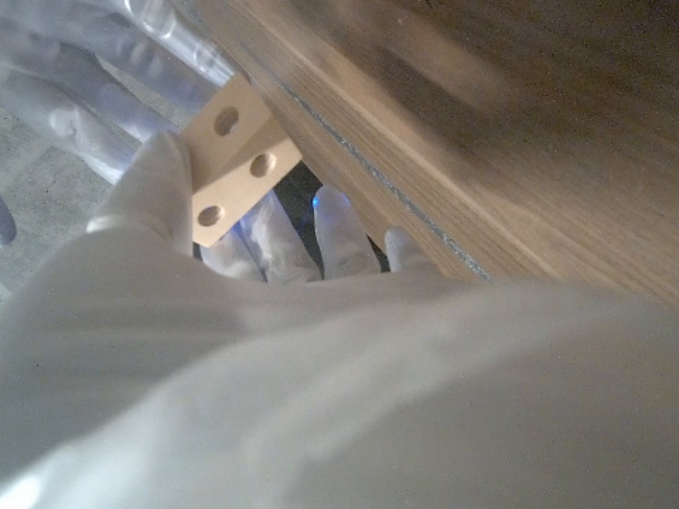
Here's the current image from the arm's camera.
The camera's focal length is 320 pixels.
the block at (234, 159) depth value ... 10.5 cm.
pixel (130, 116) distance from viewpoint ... 16.7 cm.
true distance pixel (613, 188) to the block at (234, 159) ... 14.0 cm.
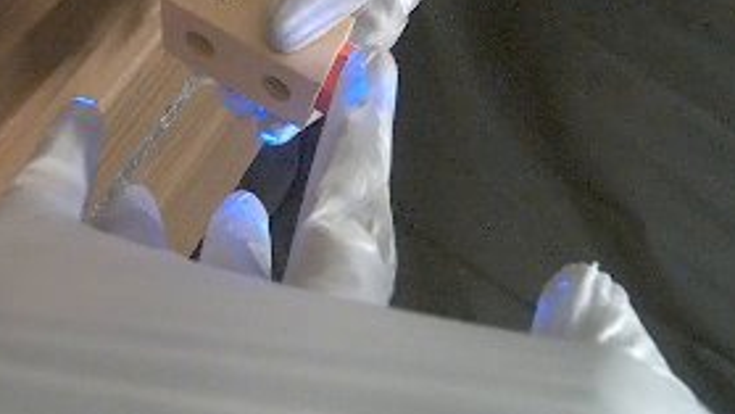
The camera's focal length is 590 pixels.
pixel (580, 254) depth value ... 74.5 cm.
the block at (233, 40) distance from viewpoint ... 17.4 cm.
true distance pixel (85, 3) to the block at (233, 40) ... 12.9 cm.
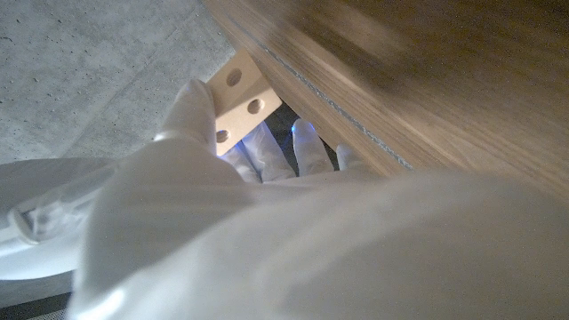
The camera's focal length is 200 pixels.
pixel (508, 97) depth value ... 10.3 cm.
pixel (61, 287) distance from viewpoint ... 112.0 cm.
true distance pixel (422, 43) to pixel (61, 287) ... 179.2 cm.
